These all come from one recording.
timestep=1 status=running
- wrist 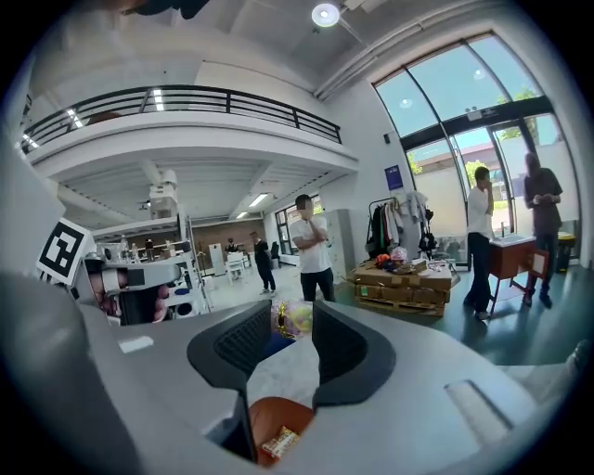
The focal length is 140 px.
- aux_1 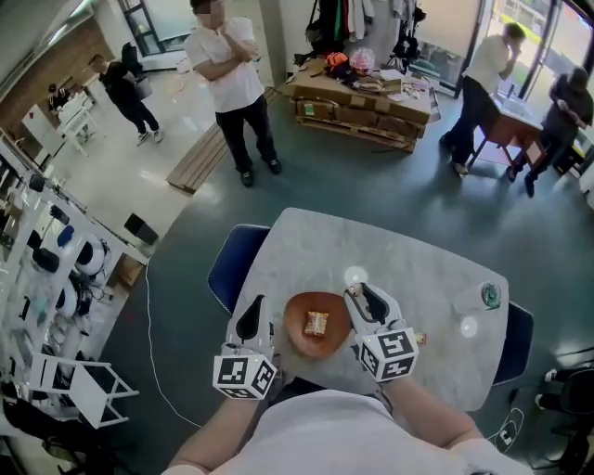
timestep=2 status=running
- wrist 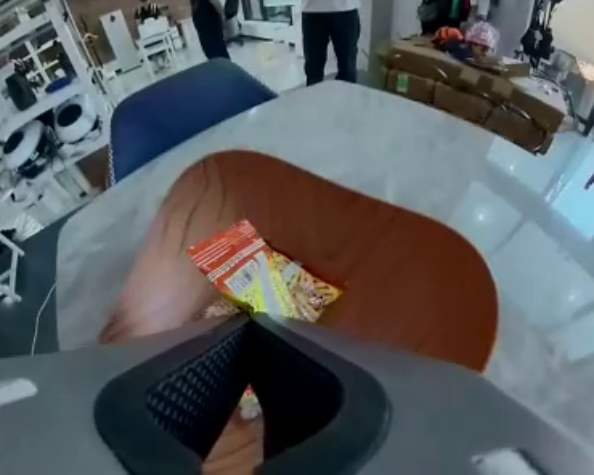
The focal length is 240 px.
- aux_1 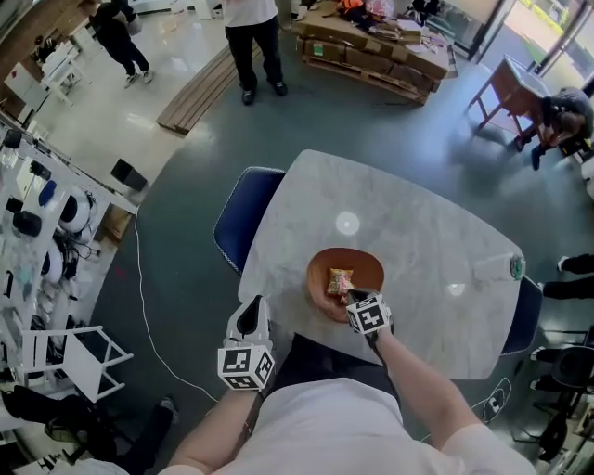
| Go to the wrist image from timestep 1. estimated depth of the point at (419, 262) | 4.7 feet |
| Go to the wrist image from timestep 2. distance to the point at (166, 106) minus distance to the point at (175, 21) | -11.1 feet |
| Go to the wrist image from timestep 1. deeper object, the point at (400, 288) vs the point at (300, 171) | The point at (300, 171) |
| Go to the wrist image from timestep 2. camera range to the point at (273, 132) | 1.2 feet |
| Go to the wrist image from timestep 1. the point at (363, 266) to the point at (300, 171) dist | 7.9 feet |
